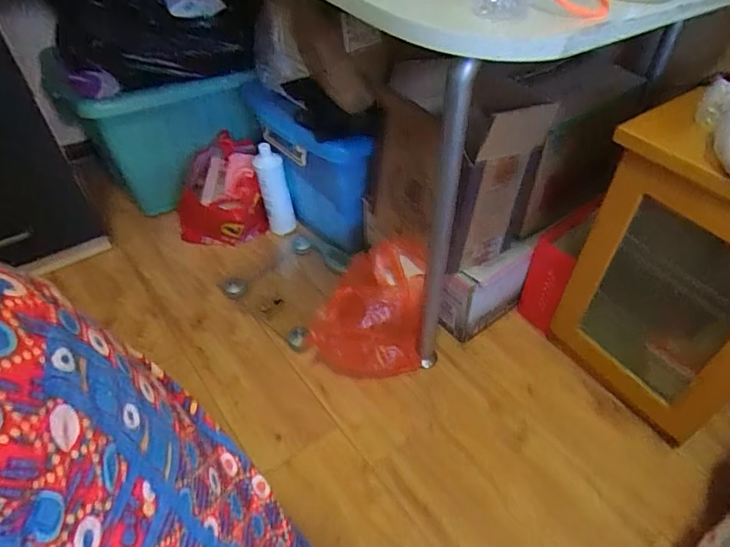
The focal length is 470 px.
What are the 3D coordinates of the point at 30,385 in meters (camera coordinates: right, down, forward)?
(-0.099, 0.034, 0.157)

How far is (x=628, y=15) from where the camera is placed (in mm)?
522

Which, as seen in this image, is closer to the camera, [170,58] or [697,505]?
[697,505]

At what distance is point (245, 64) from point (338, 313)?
0.740m

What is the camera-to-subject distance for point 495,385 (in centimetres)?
102.9

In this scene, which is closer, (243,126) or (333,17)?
(333,17)

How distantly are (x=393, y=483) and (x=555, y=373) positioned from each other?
434 mm

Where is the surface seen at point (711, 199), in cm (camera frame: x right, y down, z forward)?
(49.2, -10.4, 60.7)

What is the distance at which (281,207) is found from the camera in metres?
1.343

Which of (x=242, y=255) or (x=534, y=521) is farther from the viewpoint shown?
(x=242, y=255)

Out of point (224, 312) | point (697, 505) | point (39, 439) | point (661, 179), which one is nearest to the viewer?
point (39, 439)

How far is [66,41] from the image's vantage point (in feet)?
4.258

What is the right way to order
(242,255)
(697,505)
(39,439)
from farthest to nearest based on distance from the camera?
(242,255), (697,505), (39,439)

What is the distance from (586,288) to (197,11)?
1.165 metres

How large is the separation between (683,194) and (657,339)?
31.4 cm

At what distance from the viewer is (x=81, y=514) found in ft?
0.533

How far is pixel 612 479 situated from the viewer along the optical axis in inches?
33.92

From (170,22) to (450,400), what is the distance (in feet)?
3.813

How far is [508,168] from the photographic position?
0.827 meters

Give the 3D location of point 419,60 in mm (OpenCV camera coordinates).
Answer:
(107, -397, 869)

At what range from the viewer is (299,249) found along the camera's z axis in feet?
4.433

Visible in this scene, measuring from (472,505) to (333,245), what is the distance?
769 mm

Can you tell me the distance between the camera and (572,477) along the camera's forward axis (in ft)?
2.866
